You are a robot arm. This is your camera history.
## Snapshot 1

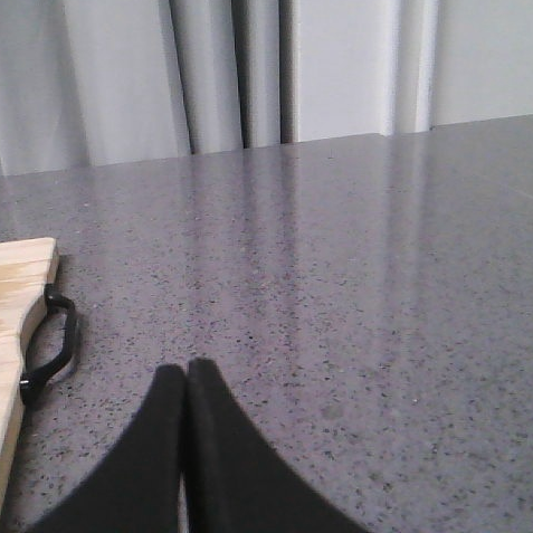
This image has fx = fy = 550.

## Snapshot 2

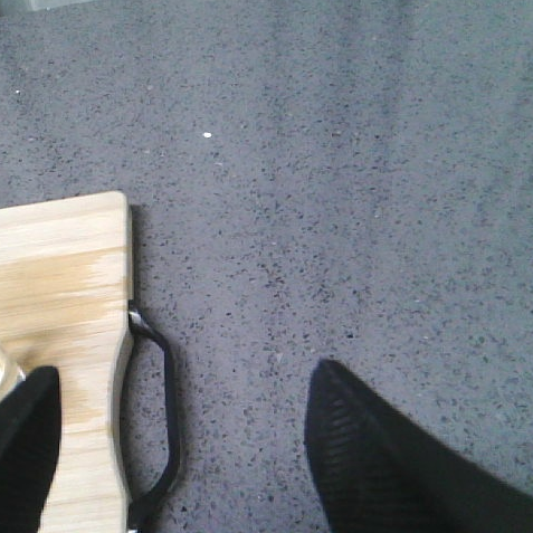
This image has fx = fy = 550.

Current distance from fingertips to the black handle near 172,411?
about 12.6cm
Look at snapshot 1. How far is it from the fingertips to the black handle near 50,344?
about 21.8cm
